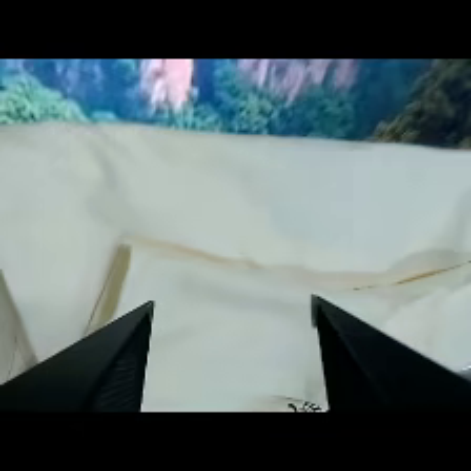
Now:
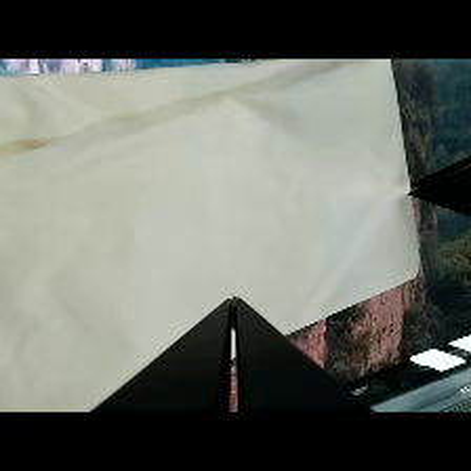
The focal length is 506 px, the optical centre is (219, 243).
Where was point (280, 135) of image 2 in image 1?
[446, 228]
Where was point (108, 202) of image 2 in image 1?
[282, 278]
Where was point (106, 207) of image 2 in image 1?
[279, 282]
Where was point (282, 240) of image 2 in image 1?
[414, 324]
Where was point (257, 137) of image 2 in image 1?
[425, 228]
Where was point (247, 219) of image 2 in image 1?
[391, 303]
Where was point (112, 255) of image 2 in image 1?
[271, 325]
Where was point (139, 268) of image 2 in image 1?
[290, 338]
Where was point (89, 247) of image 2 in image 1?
[254, 316]
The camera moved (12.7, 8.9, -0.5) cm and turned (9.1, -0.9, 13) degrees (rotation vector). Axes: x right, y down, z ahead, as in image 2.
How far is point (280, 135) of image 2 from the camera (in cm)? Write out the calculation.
Match in image 1: (446, 228)
Lens distortion: small
Corrected for the turn = (446, 228) rotated by (-9.1, 0.9, -13) degrees = (455, 256)
Disparity in x = 455 − 280 = 175 px
Pixels from centre = 455 − 219 = 236 px
Depth = (focal length × move right − pixels from centre × move ahead) ÷ disparity = (506 × 12.7 − 236 × (-0.5)) ÷ 175 = (6426.2 − (-118)) ÷ 175 = 6544.2 ÷ 175 = 37.4 cm
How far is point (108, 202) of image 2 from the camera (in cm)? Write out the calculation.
Match in image 1: (282, 278)
Lens distortion: small
Corrected for the turn = (282, 278) rotated by (-9.1, 0.9, -13) degrees = (307, 343)
Disparity in x = 307 − 108 = 199 px
Pixels from centre = 307 − 219 = 88 px
Depth = (focal length × move right − pixels from centre × move ahead) ÷ disparity = (506 × 12.7 − 88 × (-0.5)) ÷ 199 = (6426.2 − (-44)) ÷ 199 = 6470.2 ÷ 199 = 32.5 cm
